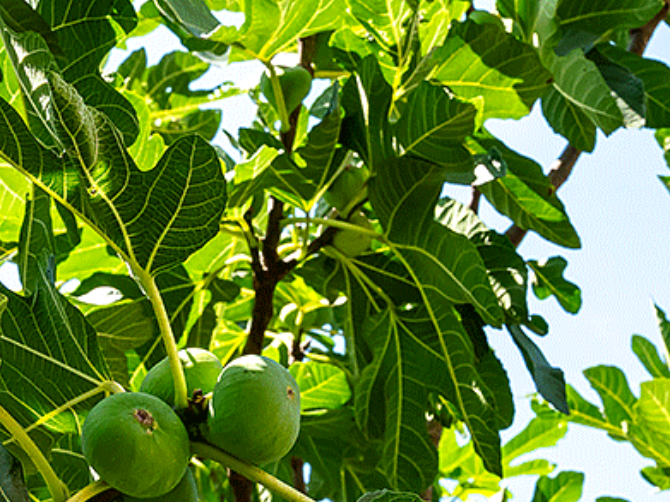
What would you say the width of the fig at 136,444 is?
4.2cm
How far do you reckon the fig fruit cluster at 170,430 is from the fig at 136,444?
2.5cm
